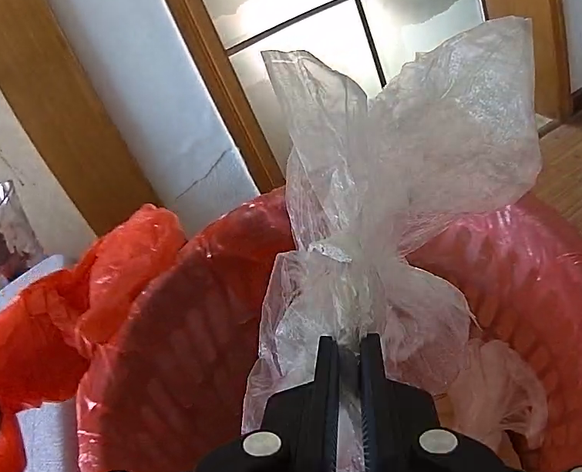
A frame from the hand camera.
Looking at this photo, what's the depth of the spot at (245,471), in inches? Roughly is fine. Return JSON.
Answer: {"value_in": 3}
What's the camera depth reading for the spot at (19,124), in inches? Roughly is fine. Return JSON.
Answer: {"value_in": 32}
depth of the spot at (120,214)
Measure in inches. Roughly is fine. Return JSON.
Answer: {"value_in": 38}
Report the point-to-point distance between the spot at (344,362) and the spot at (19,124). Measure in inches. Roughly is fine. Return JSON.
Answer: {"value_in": 36}
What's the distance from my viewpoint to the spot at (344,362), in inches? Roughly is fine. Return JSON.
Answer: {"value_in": 4}
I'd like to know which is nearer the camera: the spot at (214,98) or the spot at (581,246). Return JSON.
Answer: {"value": "spot at (581,246)"}
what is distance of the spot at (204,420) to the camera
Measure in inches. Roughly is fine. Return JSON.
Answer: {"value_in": 12}
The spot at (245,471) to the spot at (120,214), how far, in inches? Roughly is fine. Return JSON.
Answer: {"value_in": 38}
